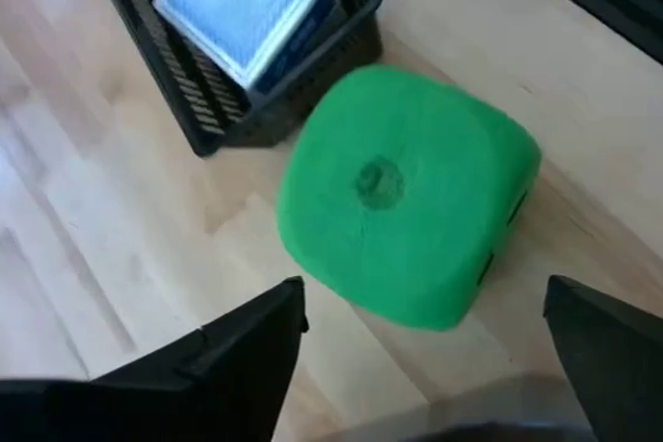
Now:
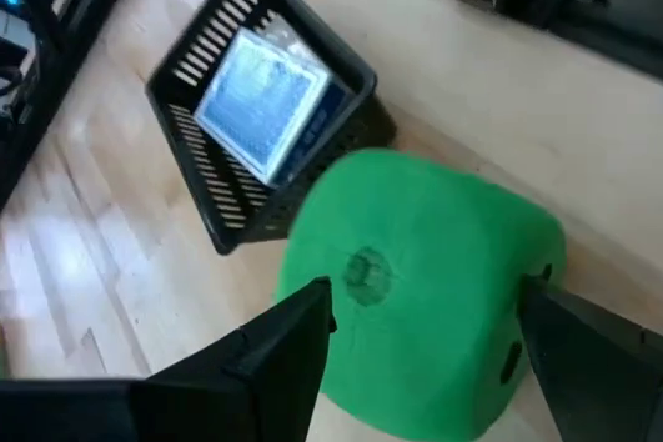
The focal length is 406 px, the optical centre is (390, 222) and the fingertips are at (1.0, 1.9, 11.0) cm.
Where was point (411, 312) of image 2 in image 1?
[420, 217]
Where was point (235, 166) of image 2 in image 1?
[202, 66]
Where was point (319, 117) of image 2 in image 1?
[307, 26]
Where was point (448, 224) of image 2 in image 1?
[464, 141]
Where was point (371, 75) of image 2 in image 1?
out of view
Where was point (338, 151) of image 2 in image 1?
[330, 63]
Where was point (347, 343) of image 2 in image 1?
[358, 243]
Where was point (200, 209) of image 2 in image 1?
[173, 106]
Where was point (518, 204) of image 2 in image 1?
[517, 130]
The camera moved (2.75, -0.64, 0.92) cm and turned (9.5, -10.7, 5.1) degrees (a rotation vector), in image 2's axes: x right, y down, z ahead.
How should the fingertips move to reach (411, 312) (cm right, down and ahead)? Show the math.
Same point in image 1: (420, 217)
Lens distortion: small
Corrected for the turn = (420, 217) rotated by (-9.5, 10.7, -5.1) degrees = (502, 280)
Shift in x = 502 - 411 = 91 px
Pixels from centre = 502 - 390 = 112 px
Depth = (focal length * move right - pixels from centre * move ahead) / shift = (406 * 2.75 - 112 * 0.92) / 91 = (1116.5 - 103.04) / 91 = 1013.46 / 91 = 11.1 cm
Right of the camera = (x - centre x) * depth / focal length = (411 - 390) * 11.1 / 406 = 0.6 cm
Down from the camera = (y - centre y) * depth / focal length = (312 - 222) * 11.1 / 406 = 2.5 cm
From the fingertips = (right, down, depth) - fingertips = (0.6, 2.5, 11.1) - (1.0, 1.9, 11.0) = (-0.4, 0.6, 0.1) cm
Would the fingertips close on that exact spot? yes
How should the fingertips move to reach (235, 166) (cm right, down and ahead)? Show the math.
Same point in image 1: (202, 66)
Lens distortion: small
Corrected for the turn = (202, 66) rotated by (-9.5, 10.7, -5.1) degrees = (285, 159)
Shift in x = 285 - 235 = 50 px
Pixels from centre = 285 - 390 = -105 px
Depth = (focal length * move right - pixels from centre * move ahead) / shift = (406 * 2.75 - (-105) * 0.92) / 50 = (1116.5 - (-96.6)) / 50 = 1213.1 / 50 = 24.3 cm
Right of the camera = (x - centre x) * depth / focal length = (235 - 390) * 24.3 / 406 = -9.3 cm
Down from the camera = (y - centre y) * depth / focal length = (166 - 222) * 24.3 / 406 = -3.4 cm
From the fingertips = (right, down, depth) - fingertips = (-9.3, -3.4, 24.3) - (1.0, 1.9, 11.0) = (-10.3, -5.3, 13.3) cm
Would the fingertips close on that exact spot? no
